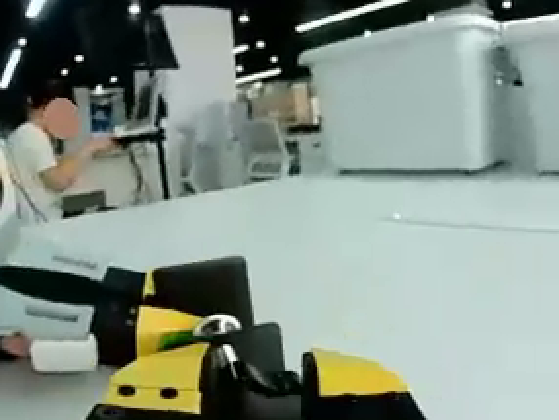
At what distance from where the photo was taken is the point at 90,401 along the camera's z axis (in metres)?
0.167

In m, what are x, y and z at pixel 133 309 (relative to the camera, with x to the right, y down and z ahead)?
(-0.071, 0.051, 0.192)

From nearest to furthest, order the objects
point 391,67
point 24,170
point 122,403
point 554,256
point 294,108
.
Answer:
point 122,403 → point 554,256 → point 391,67 → point 24,170 → point 294,108

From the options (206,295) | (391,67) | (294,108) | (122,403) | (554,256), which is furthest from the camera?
(294,108)

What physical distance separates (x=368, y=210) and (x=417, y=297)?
28.5 centimetres

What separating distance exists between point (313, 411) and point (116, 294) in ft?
0.498

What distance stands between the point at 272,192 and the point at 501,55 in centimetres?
51.1

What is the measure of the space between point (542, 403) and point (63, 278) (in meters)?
0.236

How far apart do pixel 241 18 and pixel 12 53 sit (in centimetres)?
310.8

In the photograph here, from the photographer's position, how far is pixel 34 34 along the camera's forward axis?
13.982 feet

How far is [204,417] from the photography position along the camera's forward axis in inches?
3.14

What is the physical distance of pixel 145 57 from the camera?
1.880 meters

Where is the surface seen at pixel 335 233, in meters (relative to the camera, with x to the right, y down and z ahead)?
(0.059, 0.025, 0.437)

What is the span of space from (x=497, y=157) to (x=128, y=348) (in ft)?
2.419

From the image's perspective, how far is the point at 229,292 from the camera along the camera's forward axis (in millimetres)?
214

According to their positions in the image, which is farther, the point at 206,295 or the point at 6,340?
the point at 206,295

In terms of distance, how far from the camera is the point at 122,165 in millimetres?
2060

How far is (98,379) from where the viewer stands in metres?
0.186

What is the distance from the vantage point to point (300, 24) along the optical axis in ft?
15.664

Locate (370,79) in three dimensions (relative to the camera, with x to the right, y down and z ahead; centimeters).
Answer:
(18.1, -25.4, 77.0)

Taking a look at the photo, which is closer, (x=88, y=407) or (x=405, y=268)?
(x=88, y=407)

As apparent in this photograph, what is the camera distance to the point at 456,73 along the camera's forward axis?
636 mm

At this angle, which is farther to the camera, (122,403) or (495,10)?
(495,10)
